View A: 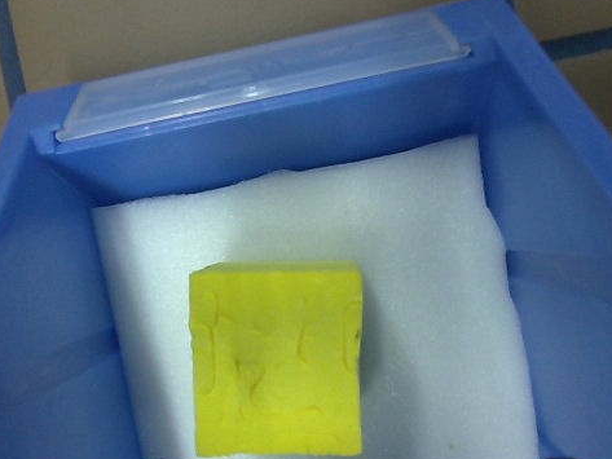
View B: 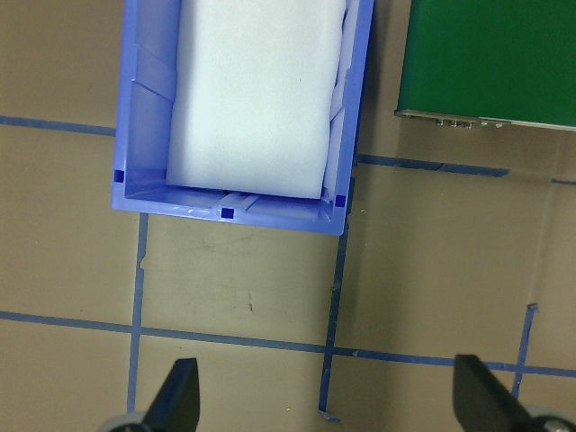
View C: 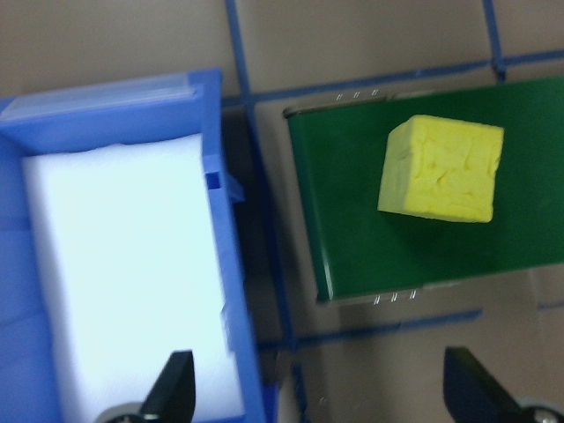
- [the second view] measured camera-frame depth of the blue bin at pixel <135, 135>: 370 millimetres
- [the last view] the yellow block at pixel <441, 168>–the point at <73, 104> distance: 283 millimetres
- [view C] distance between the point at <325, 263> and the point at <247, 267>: 99 millimetres
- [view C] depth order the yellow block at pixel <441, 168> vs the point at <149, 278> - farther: the point at <149, 278>
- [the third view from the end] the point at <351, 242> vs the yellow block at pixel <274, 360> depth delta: 53 millimetres
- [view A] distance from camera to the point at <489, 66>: 216 millimetres
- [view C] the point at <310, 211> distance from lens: 320 millimetres
